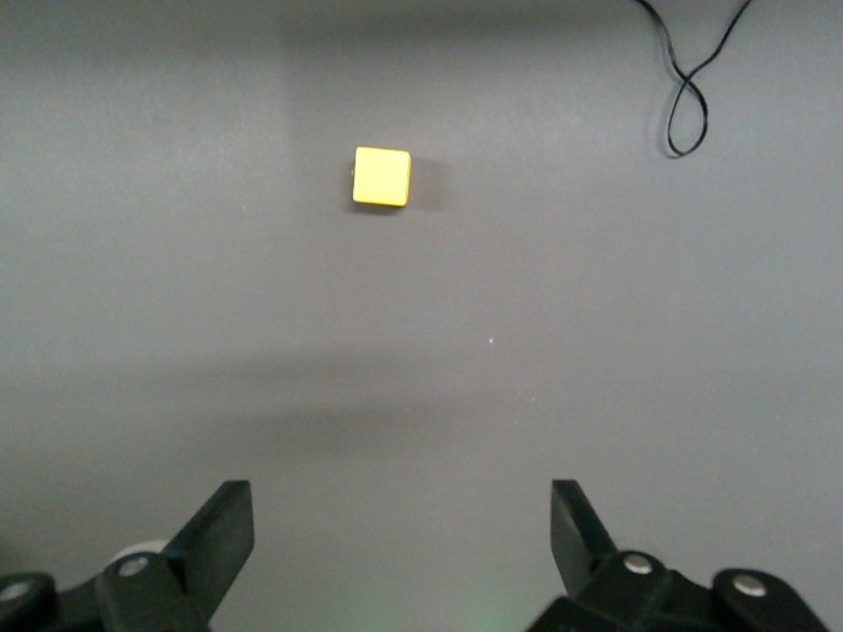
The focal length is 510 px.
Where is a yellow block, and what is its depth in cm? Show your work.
Pixel: (382, 170)
Endpoints: (354, 174), (409, 179)
Span in pixels = sqrt((409 - 354)**2 + (179 - 174)**2) = 55 px
Real span ~ 5.3 cm
Depth = focal length * real span / span in pixels = 510 * 5.3 / 55 = 49.1 cm
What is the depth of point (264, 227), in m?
0.54
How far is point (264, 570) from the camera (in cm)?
63.9
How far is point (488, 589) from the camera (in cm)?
64.2
